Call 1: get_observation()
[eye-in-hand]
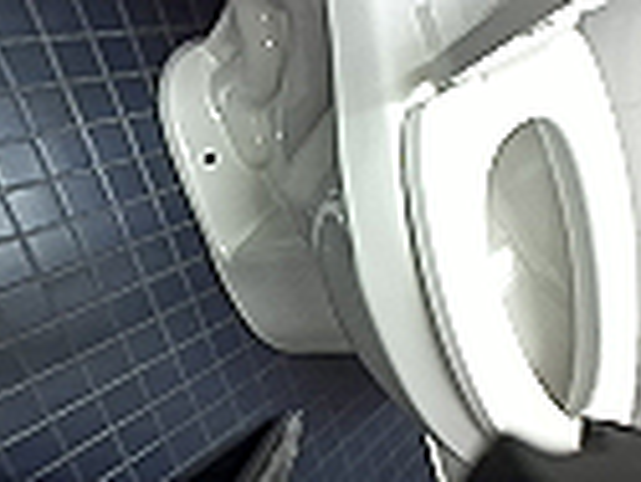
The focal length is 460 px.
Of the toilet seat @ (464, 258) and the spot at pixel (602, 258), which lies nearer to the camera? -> toilet seat @ (464, 258)
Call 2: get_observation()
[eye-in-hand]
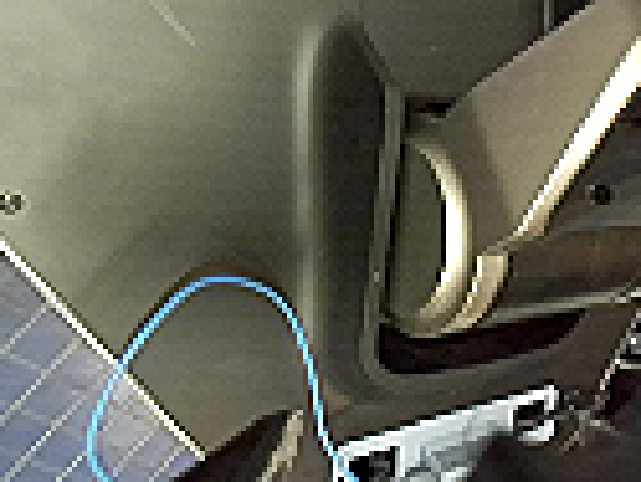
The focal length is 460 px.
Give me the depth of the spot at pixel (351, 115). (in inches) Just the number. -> 9.8
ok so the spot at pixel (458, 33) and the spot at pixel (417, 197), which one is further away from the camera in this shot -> spot at pixel (458, 33)
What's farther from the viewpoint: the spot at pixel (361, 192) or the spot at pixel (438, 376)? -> spot at pixel (438, 376)
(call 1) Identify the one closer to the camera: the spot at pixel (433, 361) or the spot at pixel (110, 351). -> spot at pixel (433, 361)
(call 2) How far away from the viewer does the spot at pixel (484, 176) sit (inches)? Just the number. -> 8.3
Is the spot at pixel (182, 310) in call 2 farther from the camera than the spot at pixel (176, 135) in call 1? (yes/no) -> No
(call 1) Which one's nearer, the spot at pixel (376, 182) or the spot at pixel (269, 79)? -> spot at pixel (376, 182)
